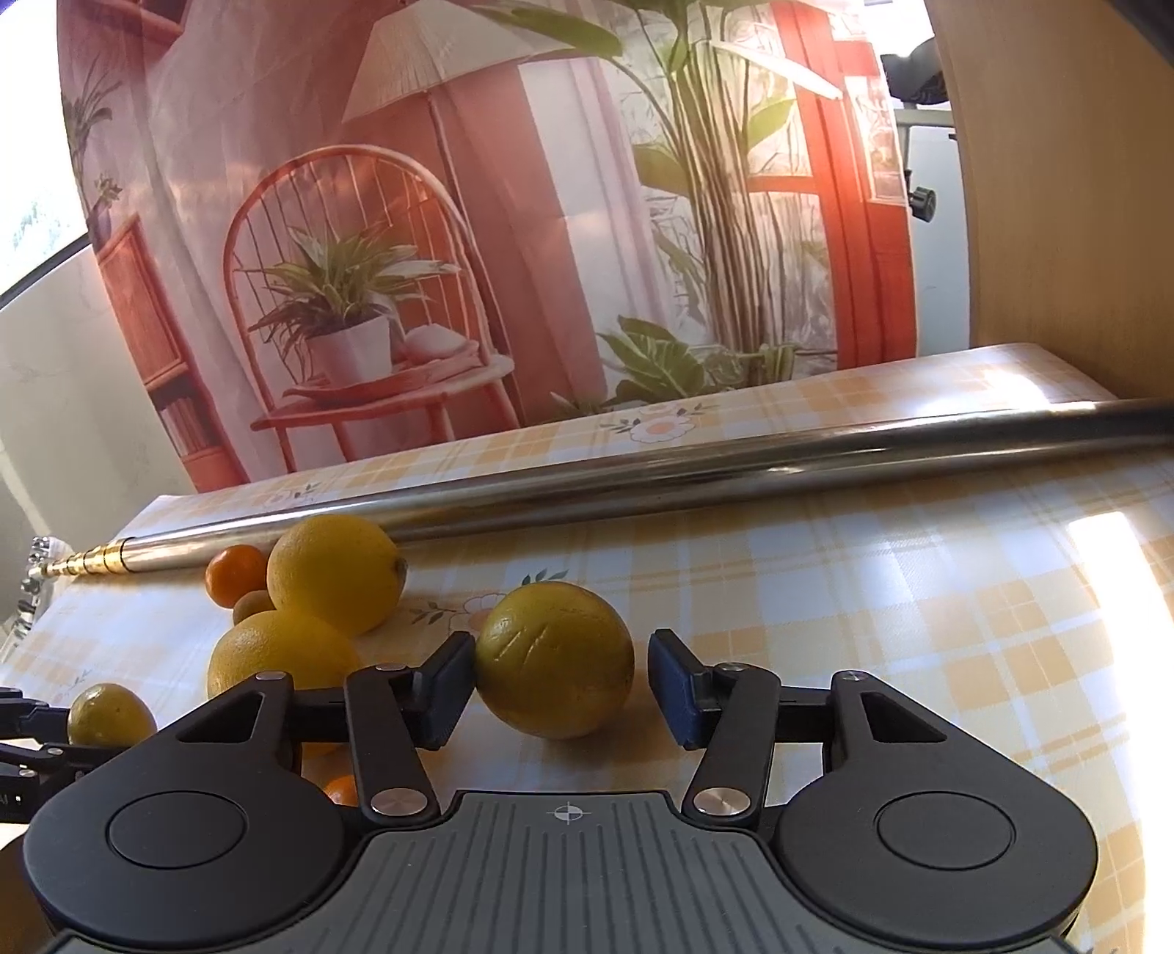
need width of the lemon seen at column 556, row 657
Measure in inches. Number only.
1.6
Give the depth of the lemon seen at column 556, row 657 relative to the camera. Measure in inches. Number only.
5.1
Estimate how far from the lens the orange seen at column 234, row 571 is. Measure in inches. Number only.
10.2
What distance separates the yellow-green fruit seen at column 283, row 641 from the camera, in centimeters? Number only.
16.1
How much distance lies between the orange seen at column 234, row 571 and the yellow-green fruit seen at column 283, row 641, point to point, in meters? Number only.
0.132
